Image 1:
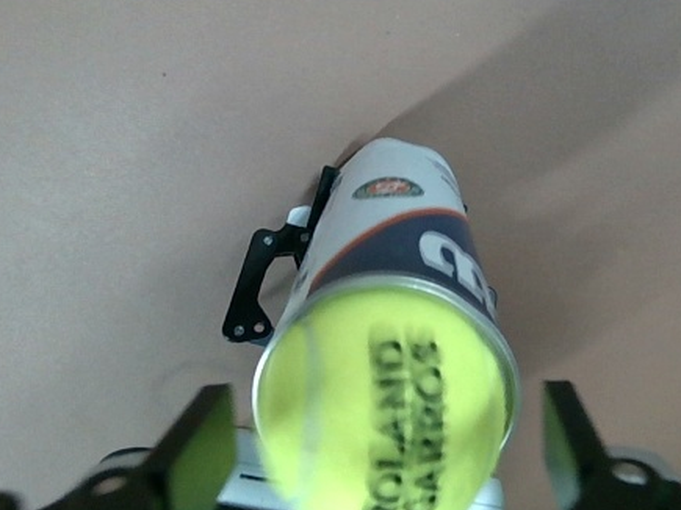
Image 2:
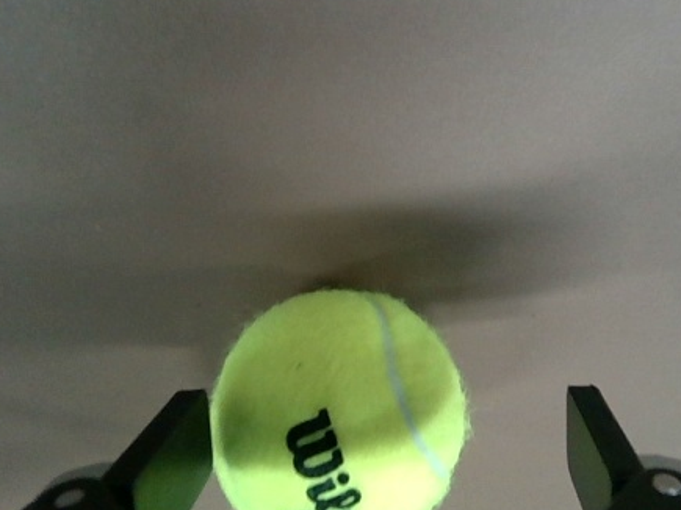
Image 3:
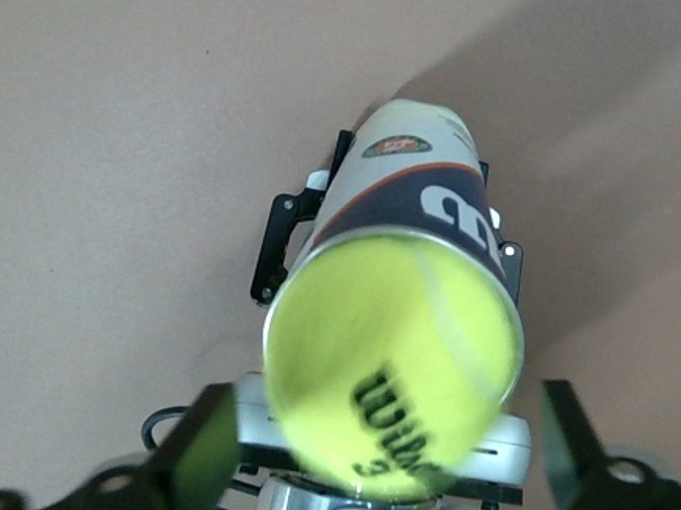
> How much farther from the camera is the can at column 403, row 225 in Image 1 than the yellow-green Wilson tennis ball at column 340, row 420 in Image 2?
4.8 centimeters
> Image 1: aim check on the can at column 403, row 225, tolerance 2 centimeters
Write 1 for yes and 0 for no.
0
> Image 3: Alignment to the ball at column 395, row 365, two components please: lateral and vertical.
0.3 centimeters right and 2.2 centimeters up
